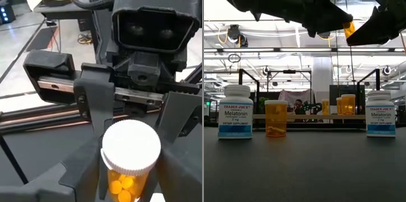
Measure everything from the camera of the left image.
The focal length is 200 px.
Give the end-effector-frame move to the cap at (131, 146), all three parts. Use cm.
0.1 centimeters to the right, then 1.1 centimeters up, then 1.6 centimeters back
